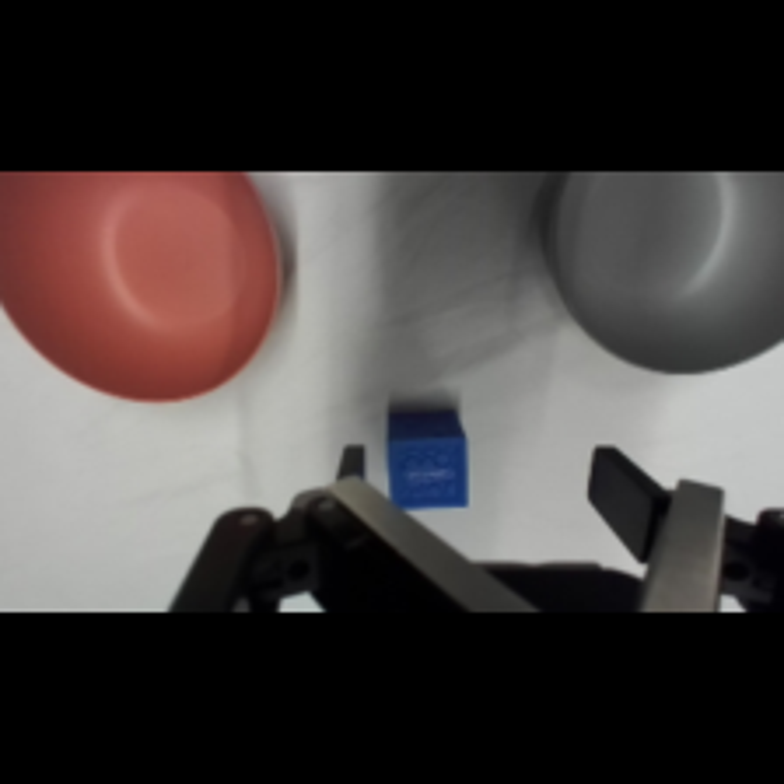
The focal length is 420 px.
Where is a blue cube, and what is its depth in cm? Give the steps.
Position in the image: (428, 453)
Opposite edges: (428, 414), (428, 509)
Size in the image = 509 − 414 = 95 px
Physical size ≈ 7.0 cm
Depth = focal length × physical size ÷ size in the image = 420 × 7.0 ÷ 95 = 30.9 cm
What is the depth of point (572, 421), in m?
0.345
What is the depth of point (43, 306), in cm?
27.6
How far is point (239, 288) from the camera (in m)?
0.313
